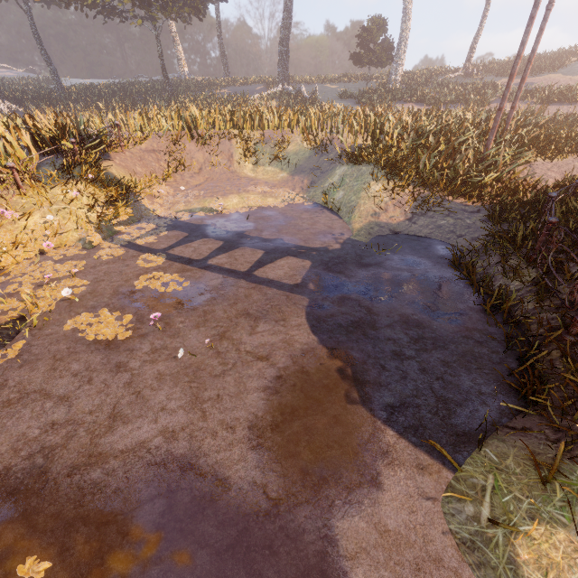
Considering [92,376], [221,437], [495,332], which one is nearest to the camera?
[221,437]

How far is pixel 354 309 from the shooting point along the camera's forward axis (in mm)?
5191

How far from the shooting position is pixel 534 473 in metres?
2.69

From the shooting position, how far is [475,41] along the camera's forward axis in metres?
33.7

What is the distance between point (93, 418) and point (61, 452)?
0.41 metres

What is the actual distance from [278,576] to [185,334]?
3.22 meters

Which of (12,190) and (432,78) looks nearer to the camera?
(12,190)

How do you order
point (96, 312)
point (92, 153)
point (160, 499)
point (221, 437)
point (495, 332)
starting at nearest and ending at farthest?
point (160, 499)
point (221, 437)
point (495, 332)
point (96, 312)
point (92, 153)

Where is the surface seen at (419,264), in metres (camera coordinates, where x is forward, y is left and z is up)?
(6.61, -2.98, 0.57)

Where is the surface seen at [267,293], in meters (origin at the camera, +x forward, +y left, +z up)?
(5.62, 0.41, -0.08)

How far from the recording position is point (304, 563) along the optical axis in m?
2.36

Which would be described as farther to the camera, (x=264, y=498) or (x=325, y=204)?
(x=325, y=204)

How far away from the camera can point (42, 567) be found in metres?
2.32

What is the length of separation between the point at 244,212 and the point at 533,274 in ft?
25.2

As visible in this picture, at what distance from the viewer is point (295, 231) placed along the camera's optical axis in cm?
821

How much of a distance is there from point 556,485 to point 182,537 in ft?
10.9

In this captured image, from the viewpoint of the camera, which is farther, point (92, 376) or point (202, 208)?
point (202, 208)

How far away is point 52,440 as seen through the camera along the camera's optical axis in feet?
10.5

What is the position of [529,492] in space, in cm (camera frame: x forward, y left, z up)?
(255, -212, -180)

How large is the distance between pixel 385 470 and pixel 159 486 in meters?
2.25

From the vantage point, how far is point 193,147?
42.0 ft

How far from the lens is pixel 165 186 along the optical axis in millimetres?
11086

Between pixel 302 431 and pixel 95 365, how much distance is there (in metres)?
3.05
